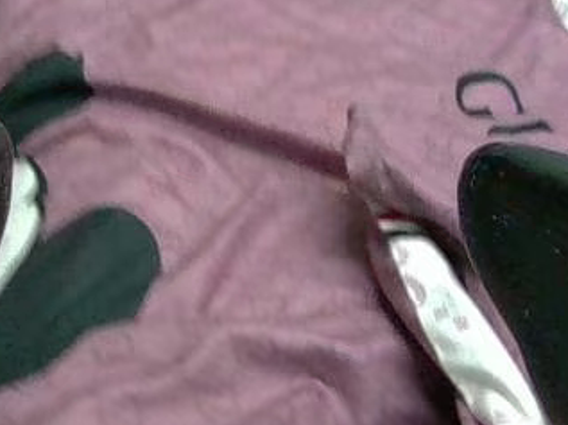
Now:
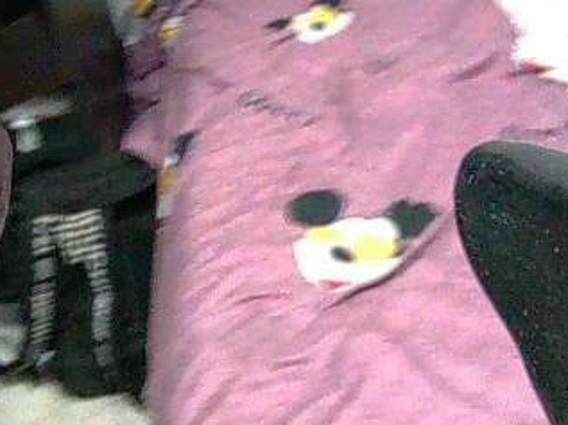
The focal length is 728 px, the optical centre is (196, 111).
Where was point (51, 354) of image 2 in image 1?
out of view
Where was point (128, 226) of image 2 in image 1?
out of view
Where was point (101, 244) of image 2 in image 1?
out of view
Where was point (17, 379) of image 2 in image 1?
out of view
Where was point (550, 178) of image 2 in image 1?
on the gripper
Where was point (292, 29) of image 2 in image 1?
out of view
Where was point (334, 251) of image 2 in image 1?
out of view
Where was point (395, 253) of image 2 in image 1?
out of view
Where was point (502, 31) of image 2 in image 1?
out of view
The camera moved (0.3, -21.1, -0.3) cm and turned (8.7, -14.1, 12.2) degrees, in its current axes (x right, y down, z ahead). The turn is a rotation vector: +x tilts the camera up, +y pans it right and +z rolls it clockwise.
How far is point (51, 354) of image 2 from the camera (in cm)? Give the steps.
Same point in image 1: out of view, so can't triangulate
Estimated depth ≈ 108.4 cm
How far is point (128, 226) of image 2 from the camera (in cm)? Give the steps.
Same point in image 1: out of view, so can't triangulate
Estimated depth ≈ 104.7 cm
